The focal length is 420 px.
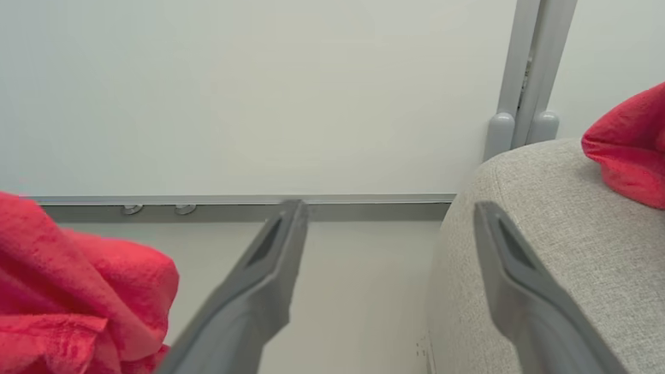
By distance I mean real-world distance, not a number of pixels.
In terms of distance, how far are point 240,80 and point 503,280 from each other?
0.63 metres

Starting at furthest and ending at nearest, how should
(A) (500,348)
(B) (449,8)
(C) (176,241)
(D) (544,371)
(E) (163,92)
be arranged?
(C) (176,241), (E) (163,92), (B) (449,8), (A) (500,348), (D) (544,371)

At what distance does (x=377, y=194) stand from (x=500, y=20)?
346 mm

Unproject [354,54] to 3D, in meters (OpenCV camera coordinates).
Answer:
(0.034, -0.194, 0.620)

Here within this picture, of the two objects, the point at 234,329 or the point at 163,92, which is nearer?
the point at 234,329

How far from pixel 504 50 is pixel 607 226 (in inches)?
16.01

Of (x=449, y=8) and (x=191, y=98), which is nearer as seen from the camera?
(x=449, y=8)

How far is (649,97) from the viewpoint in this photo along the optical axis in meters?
0.25

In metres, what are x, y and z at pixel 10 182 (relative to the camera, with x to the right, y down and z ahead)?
(-0.583, -0.007, 0.806)

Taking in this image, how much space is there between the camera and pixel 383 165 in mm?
725

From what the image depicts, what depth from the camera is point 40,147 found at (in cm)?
75.8

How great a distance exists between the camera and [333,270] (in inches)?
29.09

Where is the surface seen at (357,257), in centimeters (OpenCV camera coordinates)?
(4.7, 12.9, 76.3)

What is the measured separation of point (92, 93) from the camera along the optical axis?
691 millimetres

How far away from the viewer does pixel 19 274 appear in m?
0.22

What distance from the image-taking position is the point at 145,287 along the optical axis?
0.28 meters

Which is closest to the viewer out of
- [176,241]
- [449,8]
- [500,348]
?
[500,348]

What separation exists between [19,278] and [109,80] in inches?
20.79

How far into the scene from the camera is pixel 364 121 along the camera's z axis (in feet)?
2.23

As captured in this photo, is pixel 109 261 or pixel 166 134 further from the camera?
pixel 166 134

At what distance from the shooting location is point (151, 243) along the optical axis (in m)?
0.82

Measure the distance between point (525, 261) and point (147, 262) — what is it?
25.7cm

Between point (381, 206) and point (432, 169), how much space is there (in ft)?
0.58
